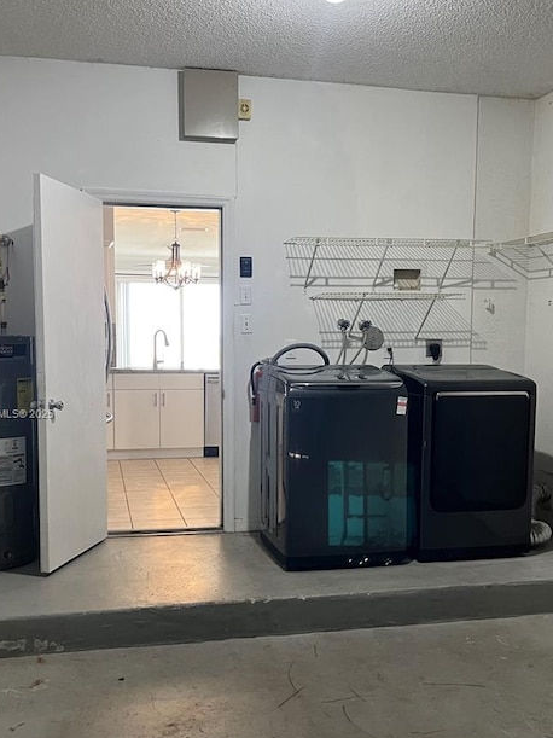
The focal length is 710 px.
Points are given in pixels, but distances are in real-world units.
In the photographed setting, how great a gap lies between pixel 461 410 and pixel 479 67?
190 centimetres

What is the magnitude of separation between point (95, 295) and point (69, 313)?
341mm

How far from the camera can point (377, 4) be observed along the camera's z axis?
10.6 feet

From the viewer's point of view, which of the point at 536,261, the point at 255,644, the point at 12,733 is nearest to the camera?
the point at 12,733

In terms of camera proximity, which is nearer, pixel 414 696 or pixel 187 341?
pixel 414 696

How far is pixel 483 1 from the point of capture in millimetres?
3214

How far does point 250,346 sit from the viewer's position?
4.27 meters

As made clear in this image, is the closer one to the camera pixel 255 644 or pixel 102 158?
pixel 255 644

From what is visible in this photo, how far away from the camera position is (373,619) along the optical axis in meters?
3.24

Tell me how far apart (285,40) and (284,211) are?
0.94 m

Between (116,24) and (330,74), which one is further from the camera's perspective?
(330,74)

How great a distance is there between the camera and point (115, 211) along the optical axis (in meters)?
7.44

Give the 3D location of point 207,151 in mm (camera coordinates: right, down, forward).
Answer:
(-396, -1237, 4175)

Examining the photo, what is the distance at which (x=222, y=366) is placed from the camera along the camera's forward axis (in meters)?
4.24

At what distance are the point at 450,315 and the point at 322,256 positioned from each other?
2.99ft

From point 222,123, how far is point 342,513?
7.46 ft

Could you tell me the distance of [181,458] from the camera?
299 inches

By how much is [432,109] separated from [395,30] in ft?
3.28

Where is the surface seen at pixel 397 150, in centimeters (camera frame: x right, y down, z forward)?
(74, -132, 442)

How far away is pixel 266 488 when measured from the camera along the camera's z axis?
3905mm

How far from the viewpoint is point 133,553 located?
3803mm

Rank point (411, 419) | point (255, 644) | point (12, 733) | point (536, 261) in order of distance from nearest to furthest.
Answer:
1. point (12, 733)
2. point (255, 644)
3. point (411, 419)
4. point (536, 261)

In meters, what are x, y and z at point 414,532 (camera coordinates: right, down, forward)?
(0.73, 0.87, 3.73)
